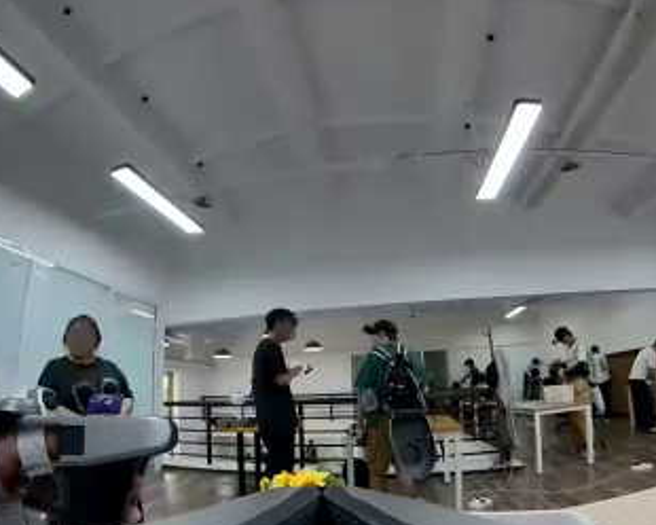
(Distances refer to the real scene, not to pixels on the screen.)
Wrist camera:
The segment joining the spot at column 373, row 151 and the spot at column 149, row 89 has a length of 7.6 feet.
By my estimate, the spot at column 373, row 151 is 11.6 feet from the camera.
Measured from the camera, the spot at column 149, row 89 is 8.4 feet away.
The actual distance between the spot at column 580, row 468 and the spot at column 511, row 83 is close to 12.8 feet.
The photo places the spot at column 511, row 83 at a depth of 8.5 feet.
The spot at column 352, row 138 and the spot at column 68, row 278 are 10.6 feet apart.
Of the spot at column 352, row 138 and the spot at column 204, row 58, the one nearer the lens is the spot at column 204, row 58.
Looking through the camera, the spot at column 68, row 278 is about 8.9 feet away.
